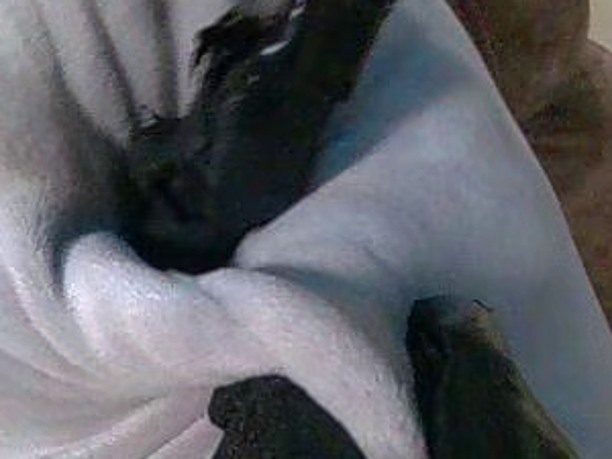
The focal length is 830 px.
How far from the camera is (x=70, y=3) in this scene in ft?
0.34

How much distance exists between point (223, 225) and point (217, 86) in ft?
0.06

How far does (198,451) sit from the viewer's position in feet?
0.33

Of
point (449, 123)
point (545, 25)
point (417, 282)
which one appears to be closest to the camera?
point (417, 282)

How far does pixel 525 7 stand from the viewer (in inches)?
17.33

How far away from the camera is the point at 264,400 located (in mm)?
70

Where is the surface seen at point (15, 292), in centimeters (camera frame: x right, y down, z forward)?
(-3.4, 0.7, 9.6)

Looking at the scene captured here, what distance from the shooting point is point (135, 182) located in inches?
4.04

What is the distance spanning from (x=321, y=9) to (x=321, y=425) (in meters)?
0.05

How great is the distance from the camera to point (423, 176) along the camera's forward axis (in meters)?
0.10

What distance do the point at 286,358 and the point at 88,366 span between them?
1.32 inches

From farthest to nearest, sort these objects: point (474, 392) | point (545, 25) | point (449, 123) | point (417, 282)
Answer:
point (545, 25) > point (449, 123) > point (417, 282) > point (474, 392)

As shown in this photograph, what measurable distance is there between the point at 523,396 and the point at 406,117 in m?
0.05

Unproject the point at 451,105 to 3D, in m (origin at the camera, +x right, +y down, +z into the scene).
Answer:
(0.020, -0.017, 0.114)

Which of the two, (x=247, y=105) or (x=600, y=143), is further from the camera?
(x=600, y=143)

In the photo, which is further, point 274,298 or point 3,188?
point 3,188

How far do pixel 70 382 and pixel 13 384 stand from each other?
0.035ft

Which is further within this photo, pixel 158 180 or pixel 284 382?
pixel 158 180

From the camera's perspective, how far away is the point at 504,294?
0.366 feet

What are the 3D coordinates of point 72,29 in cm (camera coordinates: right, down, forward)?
(-2.9, -2.5, 10.4)

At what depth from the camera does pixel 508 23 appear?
44.4 cm

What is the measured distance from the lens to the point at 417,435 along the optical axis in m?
0.07
